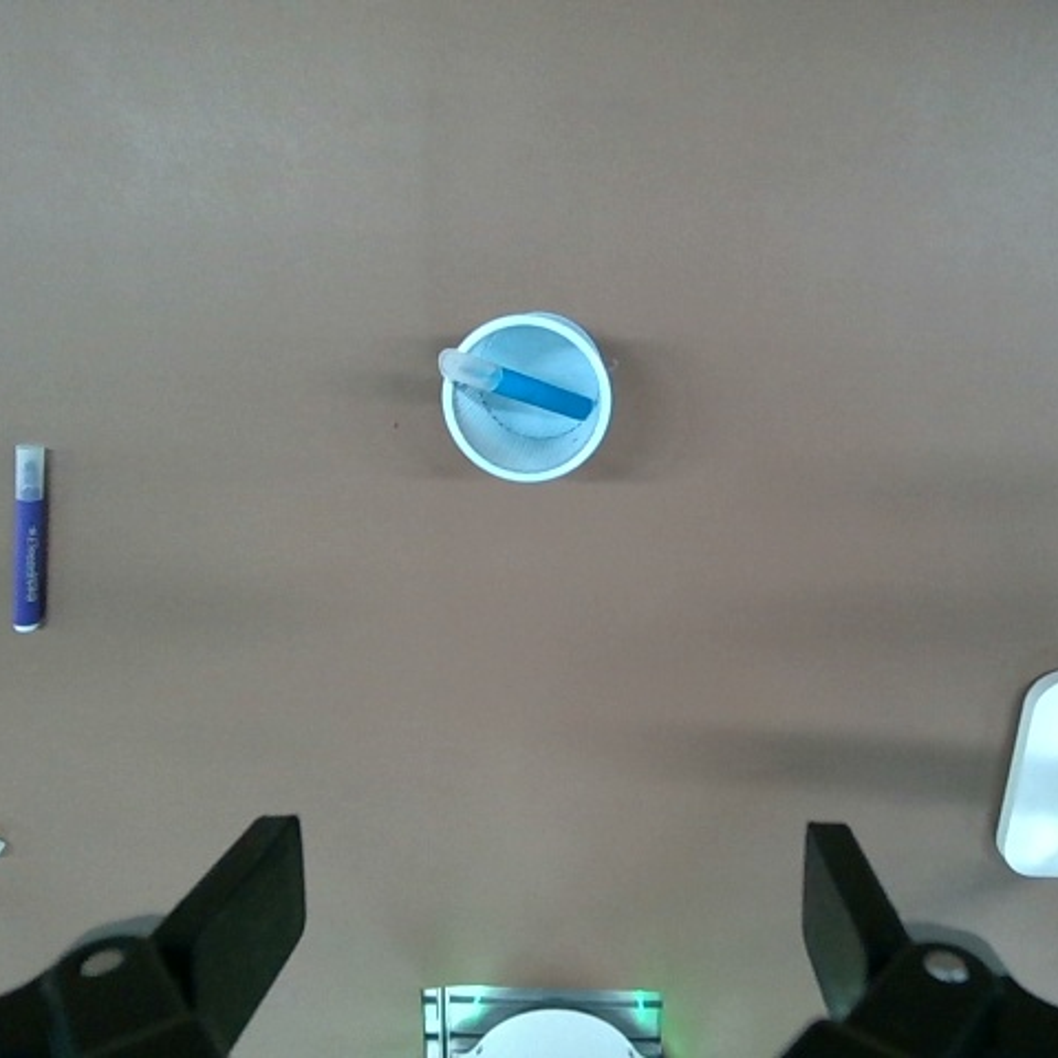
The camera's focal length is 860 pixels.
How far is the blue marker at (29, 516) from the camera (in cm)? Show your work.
Real size ~ 13.0 cm
Edge pixels: (29, 446), (29, 631)
Size in the image = 631 - 446 = 185 px
Depth = focal length * real size / size in the image = 860 * 13.0 / 185 = 60.4 cm
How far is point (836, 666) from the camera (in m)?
0.61
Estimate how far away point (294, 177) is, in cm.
51.4
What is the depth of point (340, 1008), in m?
0.70
